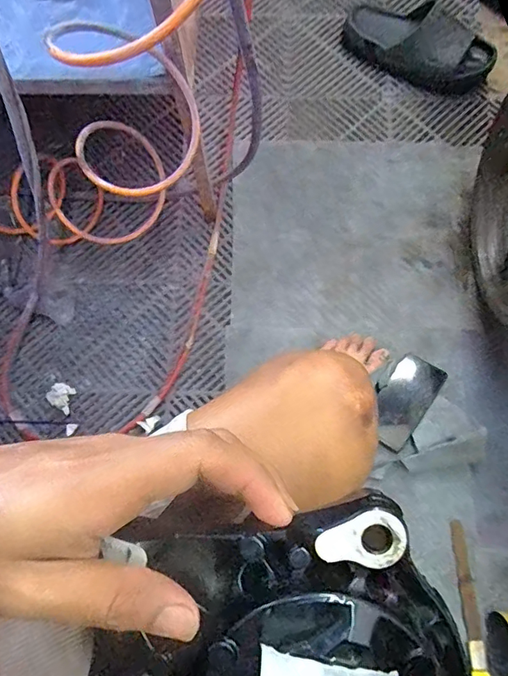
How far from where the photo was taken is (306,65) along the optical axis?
0.944m

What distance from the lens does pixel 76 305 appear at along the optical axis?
0.823 metres

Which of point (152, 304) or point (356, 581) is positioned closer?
point (356, 581)

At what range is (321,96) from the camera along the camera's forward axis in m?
0.930

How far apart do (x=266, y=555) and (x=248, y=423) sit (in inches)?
4.33

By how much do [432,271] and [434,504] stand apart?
1.270 ft

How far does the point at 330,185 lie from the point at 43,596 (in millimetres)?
822

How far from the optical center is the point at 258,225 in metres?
0.845

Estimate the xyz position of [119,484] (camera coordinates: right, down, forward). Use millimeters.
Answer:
(-47, 51, 165)

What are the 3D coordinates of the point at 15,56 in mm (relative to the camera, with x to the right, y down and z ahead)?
(-279, -328, 562)

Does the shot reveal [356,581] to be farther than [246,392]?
No

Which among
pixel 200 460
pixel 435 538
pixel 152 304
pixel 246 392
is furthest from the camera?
pixel 152 304

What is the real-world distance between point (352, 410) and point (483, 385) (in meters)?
0.583

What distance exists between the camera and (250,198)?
2.802 ft

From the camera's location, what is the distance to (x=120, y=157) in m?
0.900

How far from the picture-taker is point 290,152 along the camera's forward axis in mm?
882

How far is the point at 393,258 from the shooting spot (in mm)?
828

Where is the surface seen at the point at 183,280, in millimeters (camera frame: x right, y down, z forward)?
(-125, -101, 842)

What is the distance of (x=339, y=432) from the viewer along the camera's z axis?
28.1 centimetres

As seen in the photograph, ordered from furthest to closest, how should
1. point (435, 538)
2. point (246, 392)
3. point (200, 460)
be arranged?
point (435, 538), point (246, 392), point (200, 460)

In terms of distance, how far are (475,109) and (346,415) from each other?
85.6 cm

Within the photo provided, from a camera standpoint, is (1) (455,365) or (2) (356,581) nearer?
(2) (356,581)

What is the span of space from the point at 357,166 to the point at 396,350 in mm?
348
